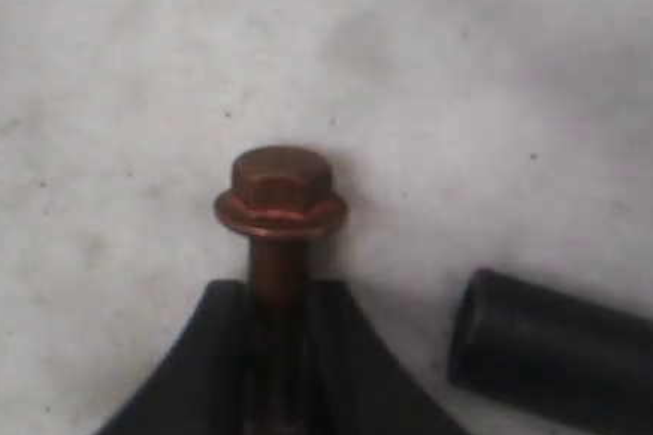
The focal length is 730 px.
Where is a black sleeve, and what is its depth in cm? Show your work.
Pixel: (589, 366)
Edges: (572, 426), (611, 308)
Span in the image = √((611 − 572)² + (426 − 308)²) = 124 px
Physical span ≈ 1.7 cm
Depth = focal length × physical span / span in the image = 730 × 1.7 / 124 = 10.0 cm
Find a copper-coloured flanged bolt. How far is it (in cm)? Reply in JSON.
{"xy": [280, 199], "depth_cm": 10.6}
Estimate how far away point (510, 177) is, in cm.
11.1
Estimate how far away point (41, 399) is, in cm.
13.9
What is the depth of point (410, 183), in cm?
11.5
